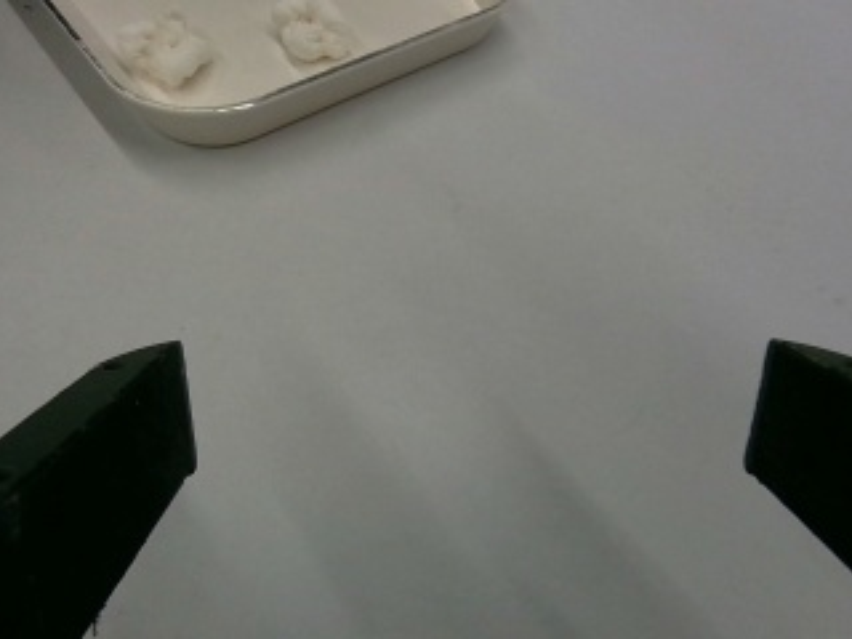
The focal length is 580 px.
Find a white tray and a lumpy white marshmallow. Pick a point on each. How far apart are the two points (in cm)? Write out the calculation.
White tray: at (259, 99), depth ≈ 15.9 cm
Lumpy white marshmallow: at (307, 35), depth ≈ 18.9 cm
Gap across the image ≈ 3.3 cm
Depth gap = 18.9 - 15.9 = 3.0 cm
Total distance = √(gap across the image² + depth gap²) = √(3.3² + 3.0²) = 4.5 cm
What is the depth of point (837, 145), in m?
0.210
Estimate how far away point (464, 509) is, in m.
0.125
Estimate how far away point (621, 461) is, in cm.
13.5
